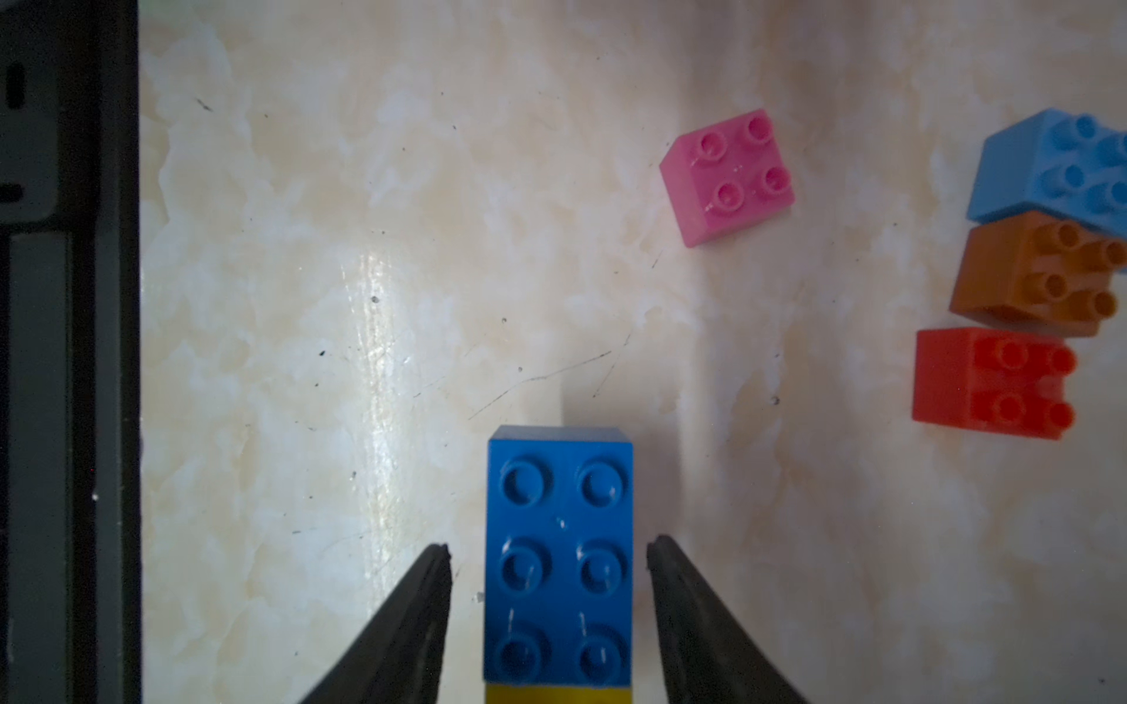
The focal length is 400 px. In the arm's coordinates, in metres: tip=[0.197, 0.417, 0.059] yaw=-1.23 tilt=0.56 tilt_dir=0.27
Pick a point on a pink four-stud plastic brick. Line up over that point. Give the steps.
Pink four-stud plastic brick: at (728, 176)
Going straight down, the gripper lands at: (554, 568)
Error right in the image ≈ 0.056 m
Error up in the image ≈ 0.104 m
Image right, in the arm's axes = (cos(yaw), sin(yaw)) = (cos(-1.23), sin(-1.23)) = (0.334, -0.942)
Image up, in the arm's axes = (-sin(yaw), cos(yaw)) = (0.942, 0.334)
Move = error right · image right + error up · image up = 0.056 · (0.334, -0.942) + 0.104 · (0.942, 0.334) = (0.117, -0.018) m
Target = tip + move = (0.197, 0.417) + (0.117, -0.018) = (0.314, 0.399) m
Distance to move = √(0.117² + (-0.018)²) = 0.118 m
Lined up before the move (within 0.02 m)? 0.118 ≥ 0.02, so no
